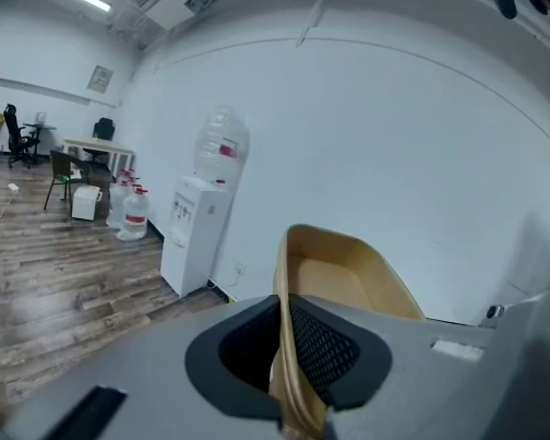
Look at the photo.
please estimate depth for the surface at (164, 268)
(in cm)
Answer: Approximately 119.5 centimeters.
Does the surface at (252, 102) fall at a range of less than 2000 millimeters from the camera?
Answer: Yes.
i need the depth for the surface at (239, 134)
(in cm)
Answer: Approximately 103.1 centimeters.
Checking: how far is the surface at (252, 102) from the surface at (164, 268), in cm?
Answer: Approximately 149.3 centimeters.
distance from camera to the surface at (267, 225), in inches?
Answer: Approximately 42.8 inches.
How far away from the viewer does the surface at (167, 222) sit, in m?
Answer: Approximately 1.618 meters.
